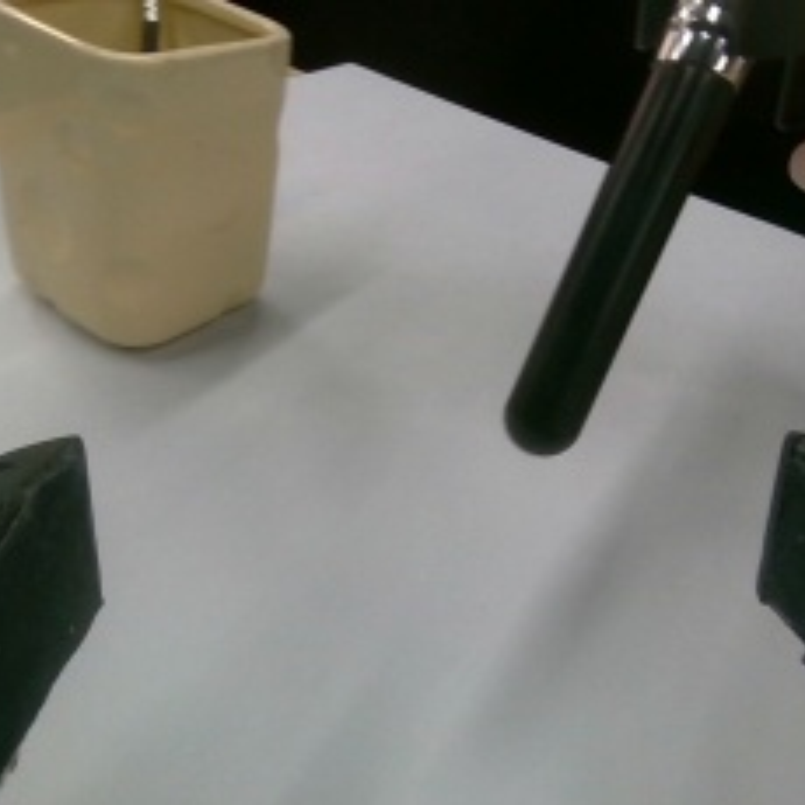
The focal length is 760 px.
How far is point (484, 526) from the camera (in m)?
0.251
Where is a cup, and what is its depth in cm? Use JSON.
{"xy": [134, 131], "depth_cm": 22.7}
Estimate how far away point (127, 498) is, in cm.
23.4
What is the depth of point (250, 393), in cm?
28.3
